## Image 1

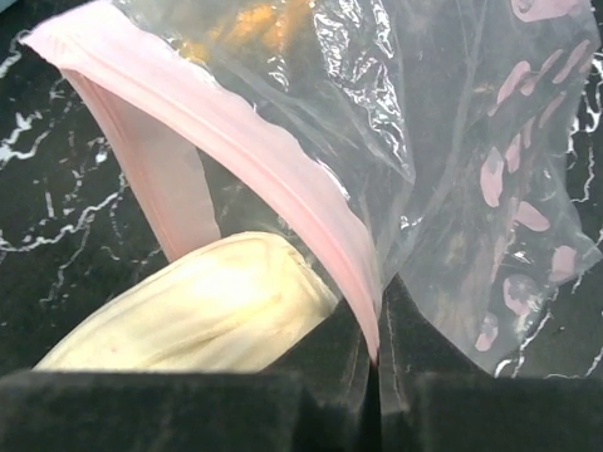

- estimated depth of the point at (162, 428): 0.034 m
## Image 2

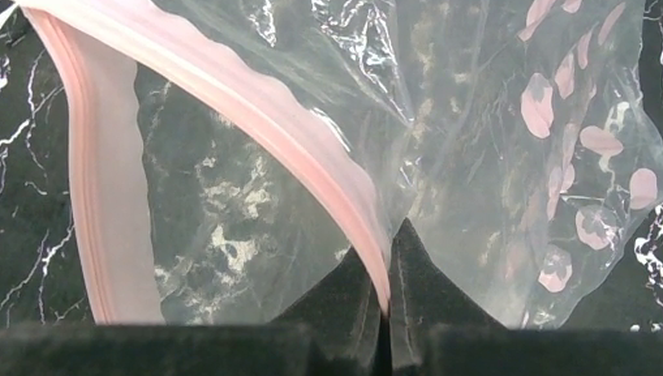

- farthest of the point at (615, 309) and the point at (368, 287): the point at (615, 309)
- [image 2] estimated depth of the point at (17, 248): 0.347 m
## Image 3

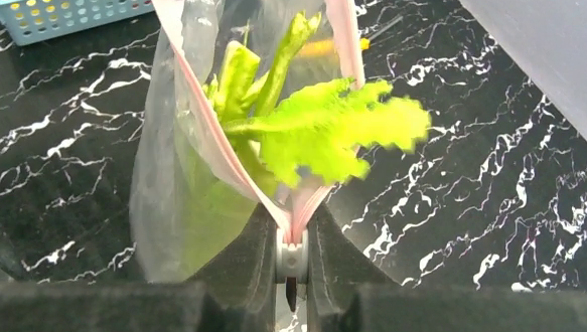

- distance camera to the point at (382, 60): 0.610 m
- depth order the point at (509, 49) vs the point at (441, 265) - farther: the point at (509, 49)
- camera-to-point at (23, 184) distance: 0.432 m
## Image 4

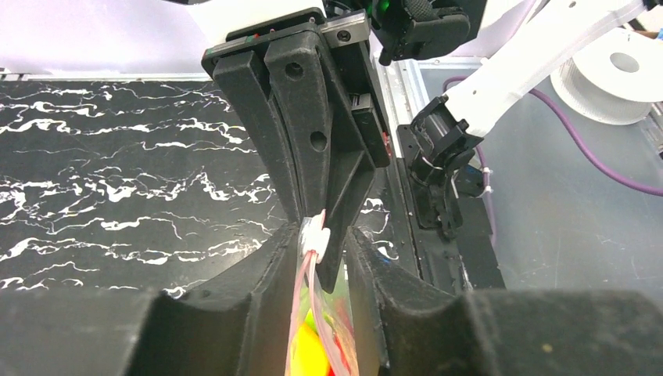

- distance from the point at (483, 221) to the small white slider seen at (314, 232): 0.447 m
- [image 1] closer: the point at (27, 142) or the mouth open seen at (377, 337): the mouth open seen at (377, 337)
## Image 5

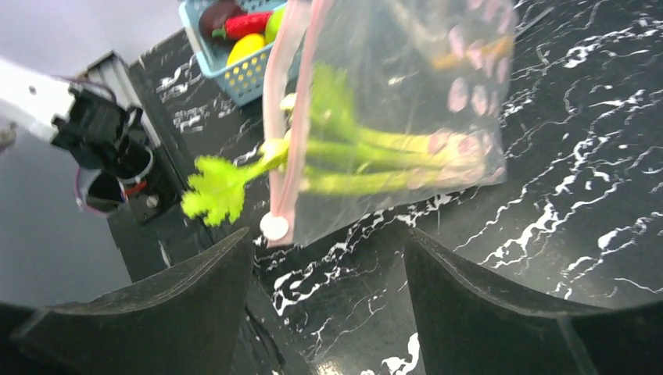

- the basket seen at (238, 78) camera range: 0.503 m
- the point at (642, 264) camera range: 0.340 m
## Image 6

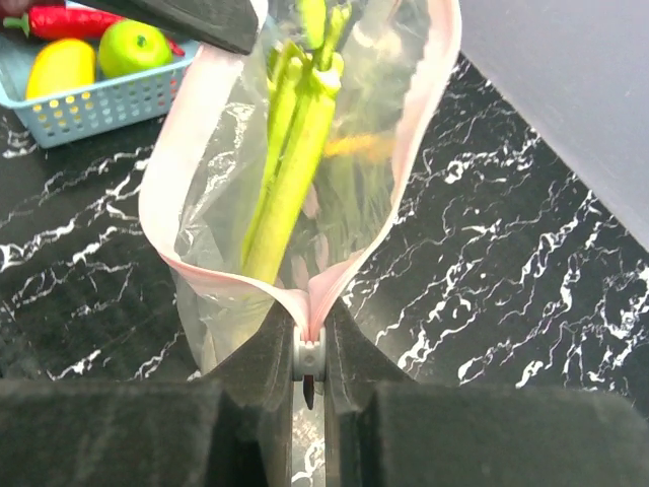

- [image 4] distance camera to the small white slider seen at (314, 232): 0.164 m
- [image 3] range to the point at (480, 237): 0.551 m
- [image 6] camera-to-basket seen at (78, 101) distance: 0.424 m
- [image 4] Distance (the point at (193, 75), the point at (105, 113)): 0.166 m
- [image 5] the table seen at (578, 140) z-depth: 0.410 m
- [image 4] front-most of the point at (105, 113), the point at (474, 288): the point at (474, 288)
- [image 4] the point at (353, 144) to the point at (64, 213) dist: 0.499 m
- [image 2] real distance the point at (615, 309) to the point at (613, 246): 0.040 m
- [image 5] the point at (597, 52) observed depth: 0.457 m
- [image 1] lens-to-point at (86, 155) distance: 0.395 m
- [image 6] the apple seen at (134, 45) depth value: 0.459 m
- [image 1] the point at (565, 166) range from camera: 0.406 m
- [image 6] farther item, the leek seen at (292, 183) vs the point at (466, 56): the point at (466, 56)
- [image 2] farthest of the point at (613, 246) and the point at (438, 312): the point at (613, 246)
